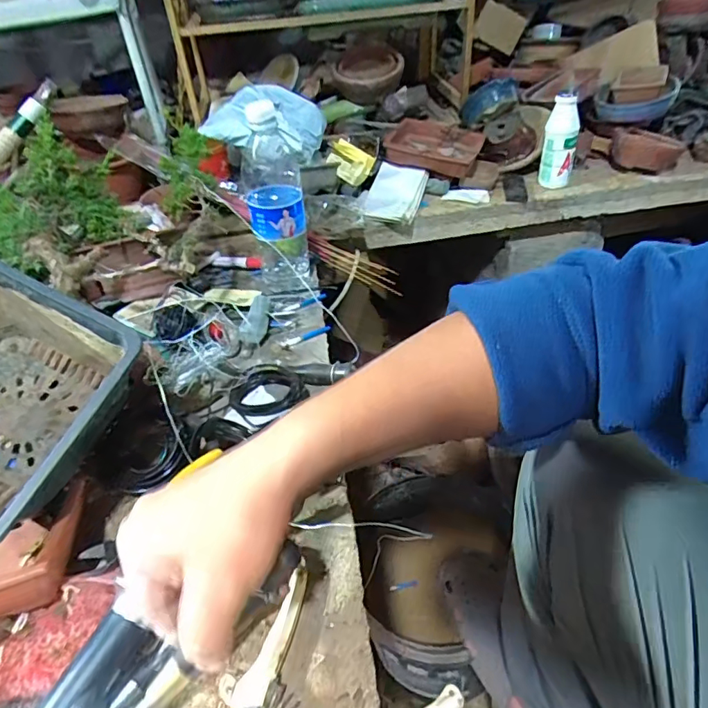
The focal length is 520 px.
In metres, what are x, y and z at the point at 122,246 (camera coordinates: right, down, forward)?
(-0.256, -0.118, 0.571)

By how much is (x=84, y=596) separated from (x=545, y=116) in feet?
3.036

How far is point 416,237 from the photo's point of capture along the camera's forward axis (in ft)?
2.839

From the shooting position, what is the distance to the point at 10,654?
0.334 m

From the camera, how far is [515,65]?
103.5 centimetres

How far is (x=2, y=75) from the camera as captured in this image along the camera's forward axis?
4.947ft

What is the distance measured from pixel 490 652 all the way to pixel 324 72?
142.3 cm

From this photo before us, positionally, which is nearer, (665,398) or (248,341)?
(665,398)

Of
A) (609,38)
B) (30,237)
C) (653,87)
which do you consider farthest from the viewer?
(609,38)

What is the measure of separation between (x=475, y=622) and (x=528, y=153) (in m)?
0.719

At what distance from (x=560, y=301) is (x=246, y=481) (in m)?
0.207

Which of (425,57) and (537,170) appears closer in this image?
(537,170)

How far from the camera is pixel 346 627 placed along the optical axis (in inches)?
14.03

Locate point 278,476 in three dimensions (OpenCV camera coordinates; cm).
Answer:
(-3.9, 6.3, 26.7)

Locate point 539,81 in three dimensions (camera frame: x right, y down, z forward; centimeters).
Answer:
(32.9, -48.4, 91.8)

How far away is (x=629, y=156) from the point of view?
2.730ft

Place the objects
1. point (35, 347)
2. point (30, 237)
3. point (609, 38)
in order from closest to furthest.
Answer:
point (35, 347) → point (30, 237) → point (609, 38)

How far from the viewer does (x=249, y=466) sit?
27.2 centimetres

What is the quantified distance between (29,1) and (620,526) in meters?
1.080

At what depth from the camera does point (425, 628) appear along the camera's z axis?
2.686 ft

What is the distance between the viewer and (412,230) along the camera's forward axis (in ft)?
2.781

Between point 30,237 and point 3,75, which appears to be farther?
point 3,75

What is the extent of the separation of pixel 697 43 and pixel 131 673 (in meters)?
1.262
